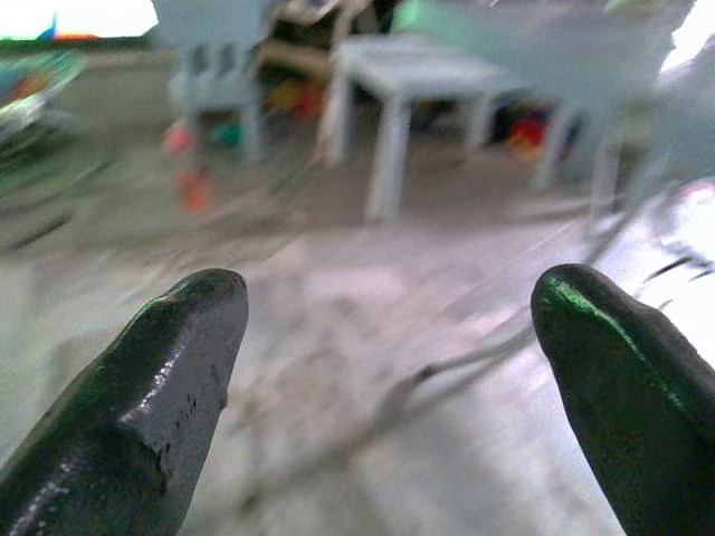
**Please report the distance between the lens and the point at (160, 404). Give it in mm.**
62 mm

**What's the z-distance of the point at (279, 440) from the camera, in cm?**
90.6 cm

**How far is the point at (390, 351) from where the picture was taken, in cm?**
108.9 cm

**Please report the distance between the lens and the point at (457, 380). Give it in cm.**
103.2 cm

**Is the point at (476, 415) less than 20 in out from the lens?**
No

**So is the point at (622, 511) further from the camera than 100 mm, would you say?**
No

